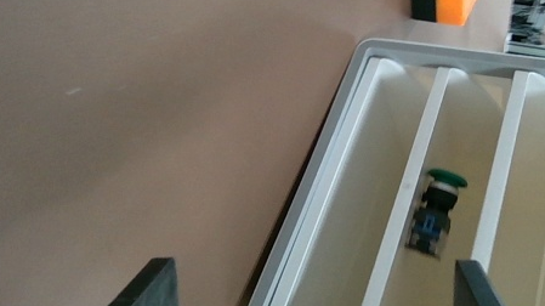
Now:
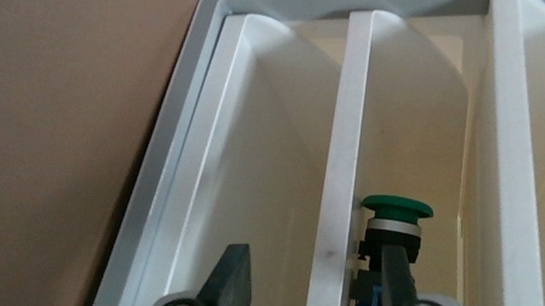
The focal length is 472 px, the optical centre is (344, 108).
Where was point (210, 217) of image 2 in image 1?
[349, 163]
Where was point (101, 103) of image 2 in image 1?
[311, 99]
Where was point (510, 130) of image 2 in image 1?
[508, 145]
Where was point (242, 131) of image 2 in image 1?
[369, 122]
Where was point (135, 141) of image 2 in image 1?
[319, 118]
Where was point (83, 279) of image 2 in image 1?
[292, 178]
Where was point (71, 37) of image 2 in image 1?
[308, 69]
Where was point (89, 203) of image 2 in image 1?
[300, 144]
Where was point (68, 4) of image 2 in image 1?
[309, 55]
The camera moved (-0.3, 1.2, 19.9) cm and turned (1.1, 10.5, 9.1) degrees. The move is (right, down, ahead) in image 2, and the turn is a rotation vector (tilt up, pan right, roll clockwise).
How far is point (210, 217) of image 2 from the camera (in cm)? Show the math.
Match in image 1: (349, 163)
Lens distortion: small
Corrected for the turn = (349, 163) rotated by (-1.1, -10.5, -9.1) degrees = (272, 178)
Parallax in x = 272 - 210 = 62 px
Pixels from centre = 272 - 344 = -72 px
Depth = (focal length * move right - pixels from centre * move ahead) / parallax = (472 * (-0.3) - (-72) * 19.9) / 62 = (-141.6 - (-1432.8)) / 62 = 1291.2 / 62 = 20.8 cm
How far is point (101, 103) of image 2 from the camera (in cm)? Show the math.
Match in image 1: (311, 99)
Lens distortion: small
Corrected for the turn = (311, 99) rotated by (-1.1, -10.5, -9.1) degrees = (222, 120)
Parallax in x = 222 - 101 = 121 px
Pixels from centre = 222 - 344 = -122 px
Depth = (focal length * move right - pixels from centre * move ahead) / parallax = (472 * (-0.3) - (-122) * 19.9) / 121 = (-141.6 - (-2427.8)) / 121 = 2286.2 / 121 = 18.9 cm
